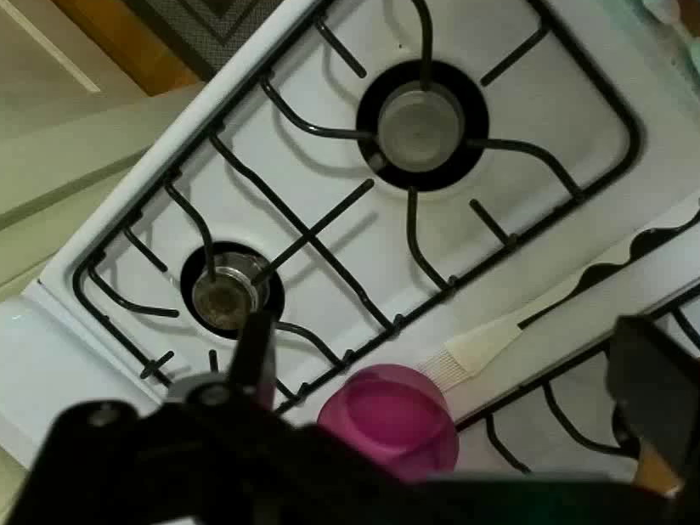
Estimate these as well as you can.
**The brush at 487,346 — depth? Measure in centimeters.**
Roughly 48.4 cm from the viewpoint.

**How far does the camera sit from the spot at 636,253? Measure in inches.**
Close to 17.0 in.

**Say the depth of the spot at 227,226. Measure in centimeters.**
51.4 cm, roughly.

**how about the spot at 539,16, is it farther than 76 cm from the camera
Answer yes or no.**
No.

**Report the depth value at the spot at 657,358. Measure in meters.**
The depth is 0.140 m.

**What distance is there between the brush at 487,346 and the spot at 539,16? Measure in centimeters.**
Best guess: 23.5 cm.

